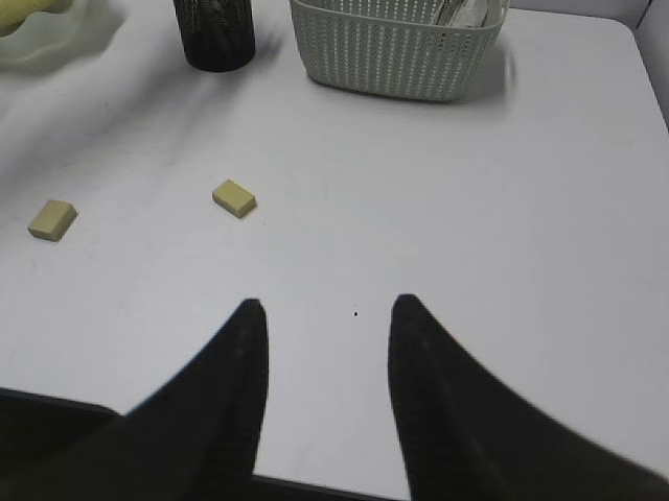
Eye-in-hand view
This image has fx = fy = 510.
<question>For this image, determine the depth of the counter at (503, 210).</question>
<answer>42.4 cm</answer>
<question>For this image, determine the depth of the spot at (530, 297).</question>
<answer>37.4 cm</answer>
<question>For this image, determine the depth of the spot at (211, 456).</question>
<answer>6.7 cm</answer>
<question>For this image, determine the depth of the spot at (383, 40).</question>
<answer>45.0 cm</answer>
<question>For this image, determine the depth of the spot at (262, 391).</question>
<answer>11.1 cm</answer>
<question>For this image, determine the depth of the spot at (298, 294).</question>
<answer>37.2 cm</answer>
